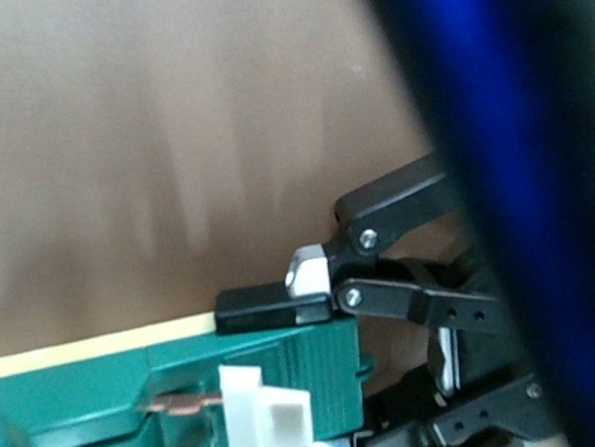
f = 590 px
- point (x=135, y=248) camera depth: 18.6 centimeters
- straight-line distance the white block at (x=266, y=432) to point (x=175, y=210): 7.5 centimeters
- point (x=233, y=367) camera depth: 17.4 centimeters
